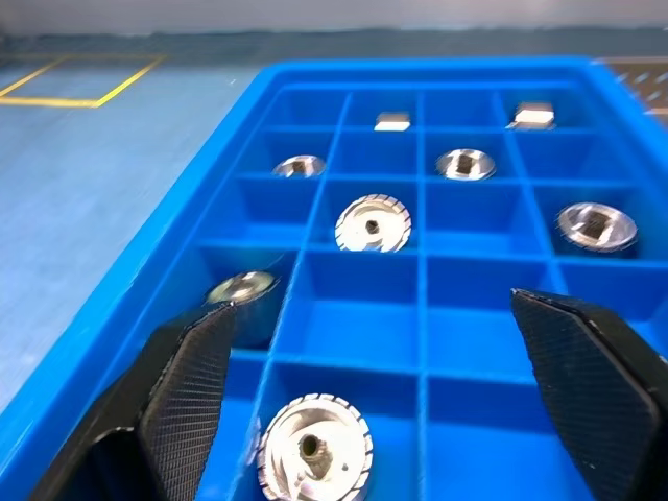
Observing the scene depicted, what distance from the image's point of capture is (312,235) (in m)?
0.189

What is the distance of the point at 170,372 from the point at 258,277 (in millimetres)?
117

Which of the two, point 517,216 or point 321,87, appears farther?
point 321,87

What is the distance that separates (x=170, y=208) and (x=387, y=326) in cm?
10.8

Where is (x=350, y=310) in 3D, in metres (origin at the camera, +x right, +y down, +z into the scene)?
(0.007, 0.027, 0.192)

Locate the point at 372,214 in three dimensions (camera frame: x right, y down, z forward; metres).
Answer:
(0.018, -0.019, 0.201)

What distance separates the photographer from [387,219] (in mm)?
198

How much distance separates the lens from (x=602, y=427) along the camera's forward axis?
6.9cm

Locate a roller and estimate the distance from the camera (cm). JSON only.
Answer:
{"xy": [312, 455], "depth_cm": 12.6}

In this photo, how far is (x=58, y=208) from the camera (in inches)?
11.88

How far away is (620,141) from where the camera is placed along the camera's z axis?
0.675ft

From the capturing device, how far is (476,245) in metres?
0.216

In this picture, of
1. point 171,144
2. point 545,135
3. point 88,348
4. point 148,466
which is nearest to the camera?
point 148,466

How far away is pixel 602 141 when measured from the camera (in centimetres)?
22.2

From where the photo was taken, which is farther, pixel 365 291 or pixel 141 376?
pixel 365 291

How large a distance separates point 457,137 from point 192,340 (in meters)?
0.207

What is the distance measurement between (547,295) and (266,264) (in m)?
0.123

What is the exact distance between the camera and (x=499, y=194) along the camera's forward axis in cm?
20.5
